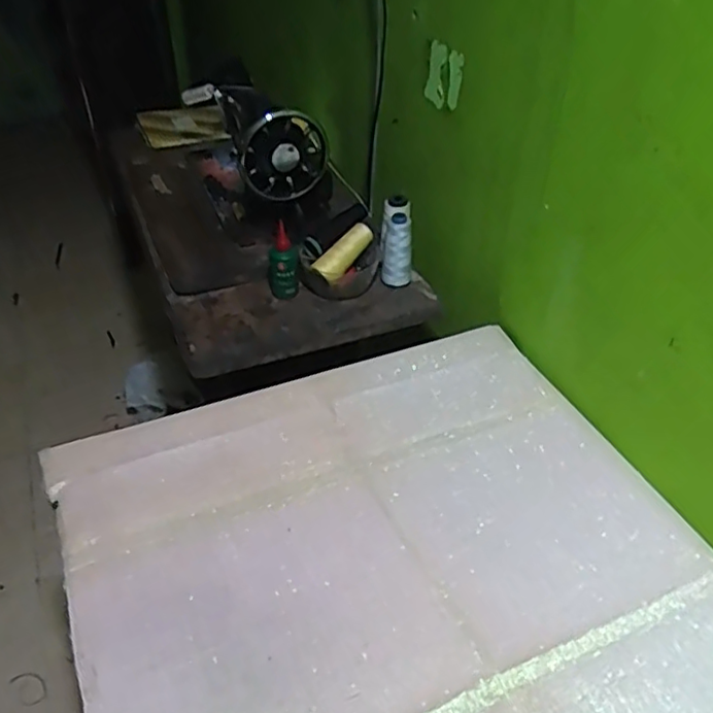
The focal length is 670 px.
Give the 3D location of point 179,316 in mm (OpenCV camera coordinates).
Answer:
(-258, -58, 972)

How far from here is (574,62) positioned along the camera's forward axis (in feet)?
2.346

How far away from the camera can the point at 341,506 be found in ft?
2.395

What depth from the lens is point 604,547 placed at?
68.9cm

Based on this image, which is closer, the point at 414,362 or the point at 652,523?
the point at 652,523

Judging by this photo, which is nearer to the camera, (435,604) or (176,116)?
(435,604)

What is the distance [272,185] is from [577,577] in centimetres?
70.6

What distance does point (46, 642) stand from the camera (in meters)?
1.354

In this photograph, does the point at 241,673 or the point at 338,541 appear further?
the point at 338,541

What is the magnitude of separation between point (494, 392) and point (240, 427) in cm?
31.9

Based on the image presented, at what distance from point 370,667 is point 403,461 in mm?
241

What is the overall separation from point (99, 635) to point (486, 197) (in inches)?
28.81

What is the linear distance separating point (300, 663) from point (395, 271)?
0.610 meters

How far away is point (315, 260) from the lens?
3.344ft

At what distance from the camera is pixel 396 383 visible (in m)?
0.855

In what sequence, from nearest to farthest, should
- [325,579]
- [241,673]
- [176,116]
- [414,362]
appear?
[241,673]
[325,579]
[414,362]
[176,116]

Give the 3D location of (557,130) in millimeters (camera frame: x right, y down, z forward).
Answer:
(232, -261, 767)

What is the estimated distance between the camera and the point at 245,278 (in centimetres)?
106.2

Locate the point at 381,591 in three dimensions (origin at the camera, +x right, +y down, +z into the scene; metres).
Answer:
(0.025, 0.230, 0.650)

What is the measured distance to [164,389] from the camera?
1.849m

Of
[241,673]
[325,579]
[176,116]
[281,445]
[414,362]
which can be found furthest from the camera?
[176,116]

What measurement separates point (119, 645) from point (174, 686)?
0.215 ft

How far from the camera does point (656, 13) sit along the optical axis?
0.596 m
